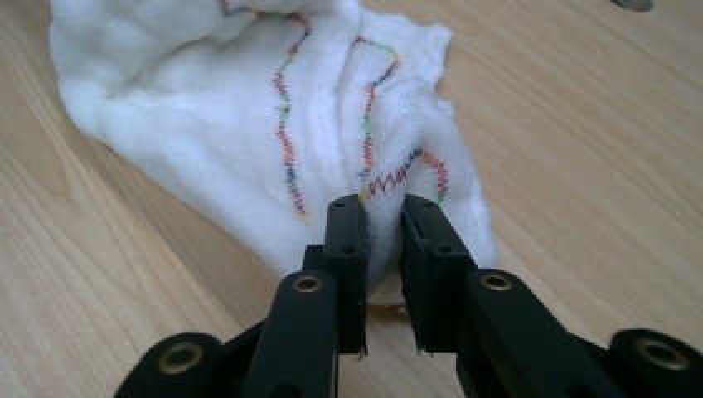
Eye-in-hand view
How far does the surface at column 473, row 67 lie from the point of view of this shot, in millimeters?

217 mm

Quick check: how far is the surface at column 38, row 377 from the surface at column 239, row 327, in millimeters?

61 mm

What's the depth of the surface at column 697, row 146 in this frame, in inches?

8.6 in

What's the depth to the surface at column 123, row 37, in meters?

0.134 m

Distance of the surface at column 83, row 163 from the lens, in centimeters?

14.8 cm

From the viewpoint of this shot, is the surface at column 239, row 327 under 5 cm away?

No

